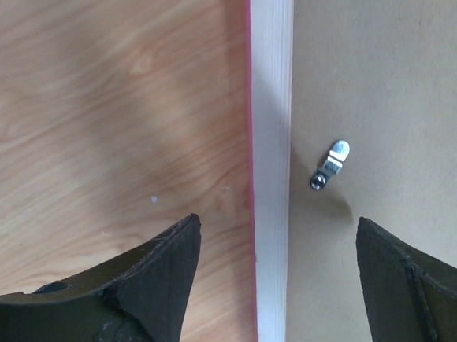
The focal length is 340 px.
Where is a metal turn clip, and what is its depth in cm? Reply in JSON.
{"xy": [332, 163], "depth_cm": 15.4}
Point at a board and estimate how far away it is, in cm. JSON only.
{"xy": [452, 110], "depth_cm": 15.3}
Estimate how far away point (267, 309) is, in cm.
18.5
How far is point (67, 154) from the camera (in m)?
0.132
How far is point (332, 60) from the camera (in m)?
0.136
